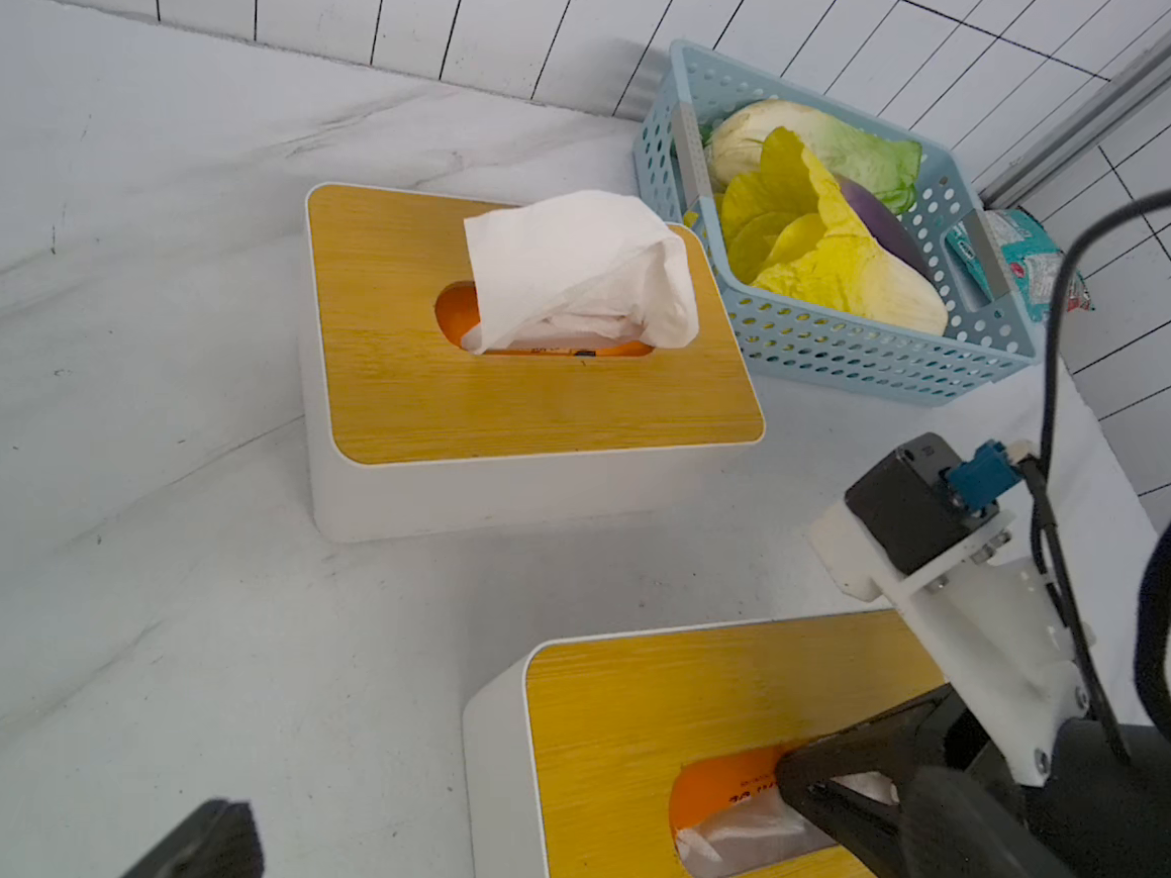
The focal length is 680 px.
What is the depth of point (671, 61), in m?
0.47
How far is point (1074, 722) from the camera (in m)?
0.19
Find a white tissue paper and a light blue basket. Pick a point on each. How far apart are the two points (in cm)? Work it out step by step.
White tissue paper: pixel (581, 267), depth ≈ 26.6 cm
Light blue basket: pixel (803, 343), depth ≈ 45.3 cm
Gap across the image ≈ 15.7 cm
Depth gap = 45.3 − 26.6 = 18.7 cm
Total distance = √(gap across the image² + depth gap²) = √(15.7² + 18.7²) = 24.4 cm
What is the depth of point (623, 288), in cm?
29.3
